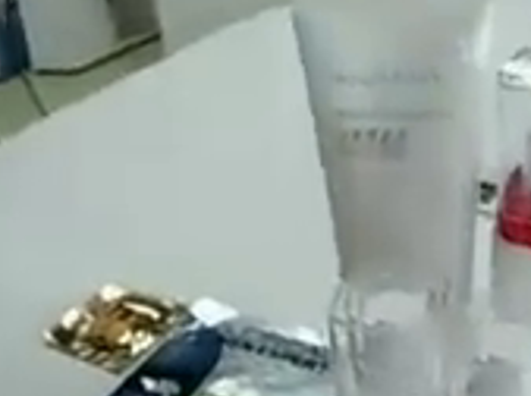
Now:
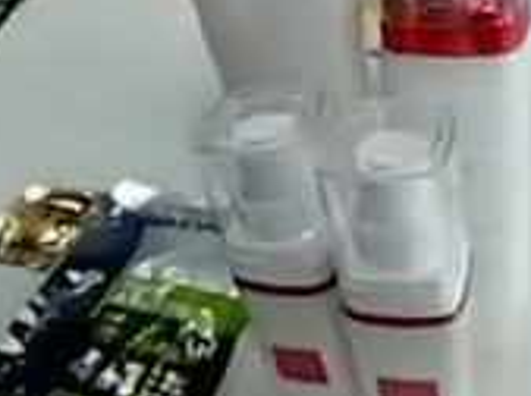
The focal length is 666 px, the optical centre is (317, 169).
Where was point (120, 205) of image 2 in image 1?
[199, 321]
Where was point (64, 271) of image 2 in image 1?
[139, 377]
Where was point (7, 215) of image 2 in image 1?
[82, 309]
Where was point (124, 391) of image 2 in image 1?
out of view
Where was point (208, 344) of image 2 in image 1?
out of view
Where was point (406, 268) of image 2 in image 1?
out of view
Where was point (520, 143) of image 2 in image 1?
out of view
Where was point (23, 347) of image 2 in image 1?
out of view
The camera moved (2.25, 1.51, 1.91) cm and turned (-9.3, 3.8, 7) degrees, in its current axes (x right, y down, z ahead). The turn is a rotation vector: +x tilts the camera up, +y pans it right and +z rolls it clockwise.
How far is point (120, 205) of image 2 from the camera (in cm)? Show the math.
Same point in image 1: (199, 321)
Lens distortion: too large to triangulate
Estimated depth ≈ 34.4 cm
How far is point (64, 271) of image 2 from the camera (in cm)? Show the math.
Same point in image 1: (139, 377)
Lens distortion: too large to triangulate
Estimated depth ≈ 30.5 cm
